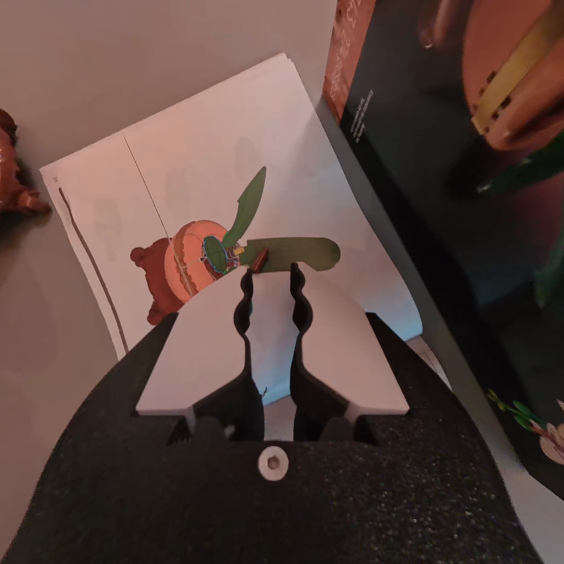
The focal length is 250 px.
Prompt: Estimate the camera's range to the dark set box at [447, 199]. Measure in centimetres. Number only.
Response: 10.7

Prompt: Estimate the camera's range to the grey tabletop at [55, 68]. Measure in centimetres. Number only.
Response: 17.0

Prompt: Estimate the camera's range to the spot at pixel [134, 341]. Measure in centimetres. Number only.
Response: 15.8

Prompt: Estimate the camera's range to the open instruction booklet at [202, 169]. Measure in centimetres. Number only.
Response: 16.4

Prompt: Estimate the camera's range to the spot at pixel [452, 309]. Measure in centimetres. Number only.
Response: 14.2

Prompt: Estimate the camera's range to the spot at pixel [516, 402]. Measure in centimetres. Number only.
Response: 12.8

